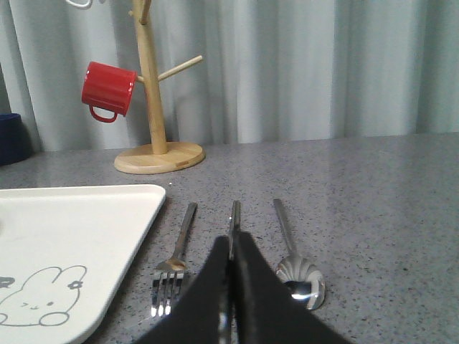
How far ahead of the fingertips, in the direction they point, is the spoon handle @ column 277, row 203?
27.1 centimetres
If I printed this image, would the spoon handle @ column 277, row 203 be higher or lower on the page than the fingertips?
higher
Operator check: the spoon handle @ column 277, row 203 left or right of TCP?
right
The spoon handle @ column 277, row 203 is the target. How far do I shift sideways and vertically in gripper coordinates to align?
right: 5.4 centimetres / down: 11.7 centimetres
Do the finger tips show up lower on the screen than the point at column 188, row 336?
no
